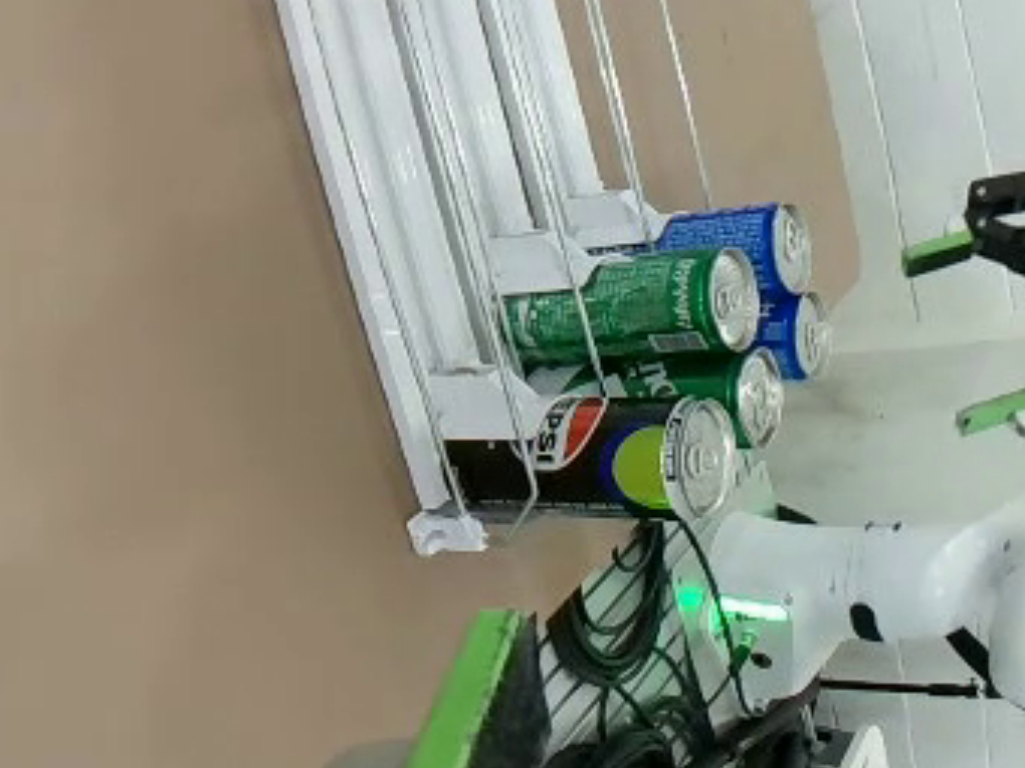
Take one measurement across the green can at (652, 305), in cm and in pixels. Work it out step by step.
Physical size ≈ 13.0 cm
Opposite edges: (508, 319), (757, 296)
Size in the image = √((757 − 508)² + (319 − 296)²) = 250 px
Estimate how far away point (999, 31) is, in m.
1.83
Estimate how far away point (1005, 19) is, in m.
1.82
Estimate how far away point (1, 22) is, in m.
0.34
